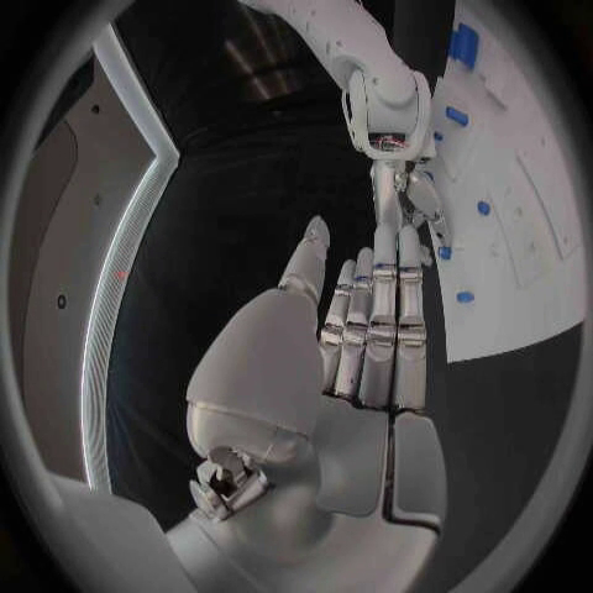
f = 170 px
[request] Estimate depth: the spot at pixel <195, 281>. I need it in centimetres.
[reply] approximately 72.6 centimetres
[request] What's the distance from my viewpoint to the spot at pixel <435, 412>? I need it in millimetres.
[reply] approximately 241 millimetres
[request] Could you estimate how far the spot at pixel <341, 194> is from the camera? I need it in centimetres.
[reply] approximately 72.8 centimetres
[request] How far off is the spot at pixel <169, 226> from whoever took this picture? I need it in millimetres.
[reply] approximately 890 millimetres
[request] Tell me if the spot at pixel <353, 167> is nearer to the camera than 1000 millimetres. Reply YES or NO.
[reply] YES
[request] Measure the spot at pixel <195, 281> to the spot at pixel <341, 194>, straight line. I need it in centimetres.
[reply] approximately 77.6 centimetres
